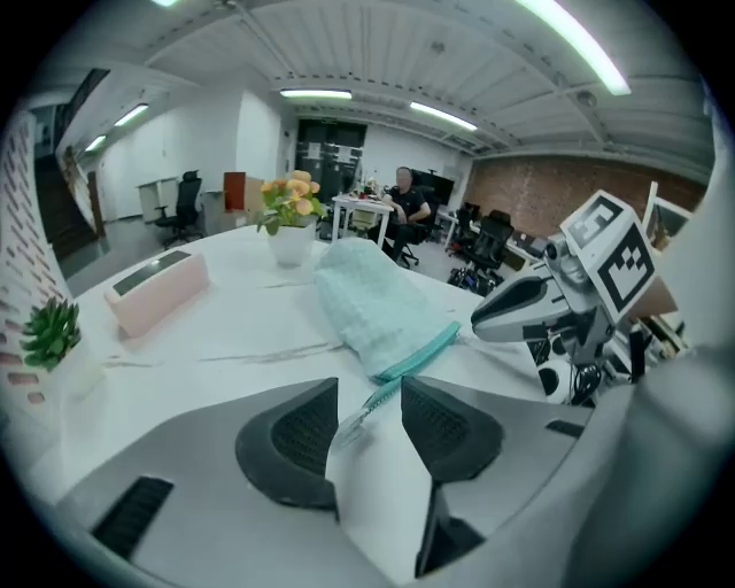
[request] I'm checking: the spot at pixel (237, 207) further than 500 cm from the camera? Yes or no?
[reply] no
[request] I'm checking: the pouch at pixel (373, 303) further than 30 cm from the camera? Yes or no?
[reply] no
[request] I'm checking: the spot at pixel (482, 183) further than 600 cm from the camera? Yes or no?
[reply] no
